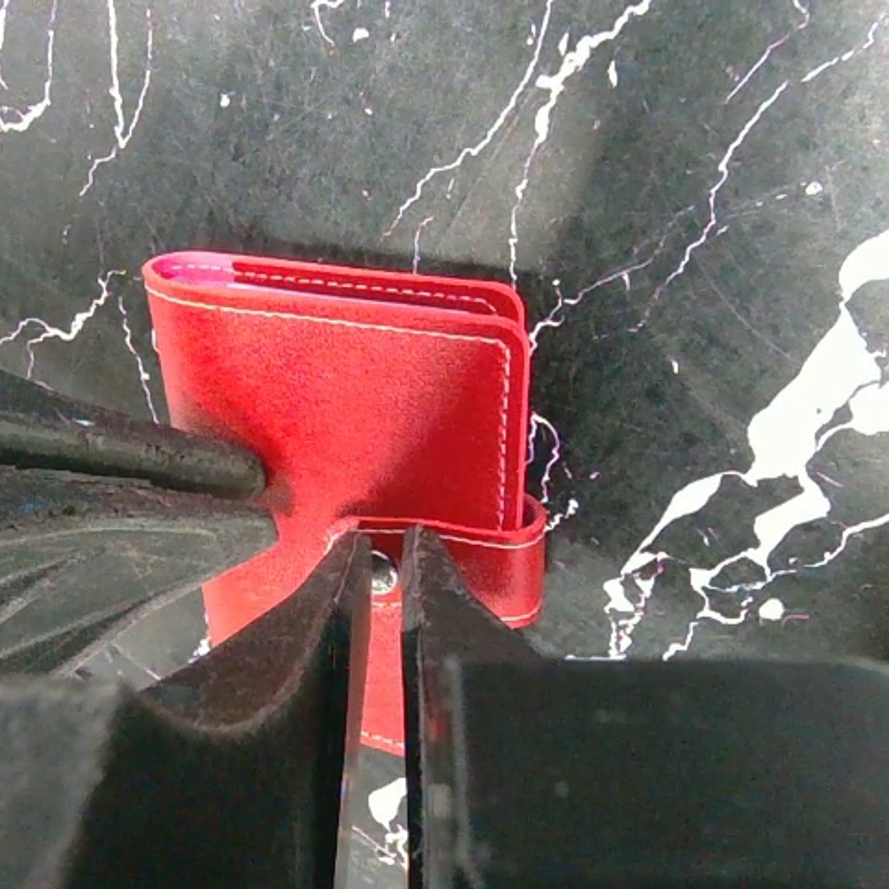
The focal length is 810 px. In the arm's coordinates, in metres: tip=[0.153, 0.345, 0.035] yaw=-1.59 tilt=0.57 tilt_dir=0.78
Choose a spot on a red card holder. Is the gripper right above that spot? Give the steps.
Red card holder: pixel (350, 369)
Where the gripper would land: (428, 494)
Gap right in the image: about -0.009 m
Gap up in the image: about 0.032 m
Image right, in the arm's axes = (cos(yaw), sin(yaw)) = (cos(-1.59), sin(-1.59)) = (-0.019, -1.000)
Image up, in the arm's axes = (-sin(yaw), cos(yaw)) = (1.000, -0.019)
Move = gap right * image right + gap up * image up = -0.009 * (-0.019, -1.000) + 0.032 * (1.000, -0.019) = (0.032, 0.008) m
Target = tip + move = (0.153, 0.345) + (0.032, 0.008) = (0.185, 0.353) m
Length of the move = sqrt(0.032^2 + 0.008^2) = 0.033 m
Lined up (within 0.02 m)? 0.033 >= 0.02, so no
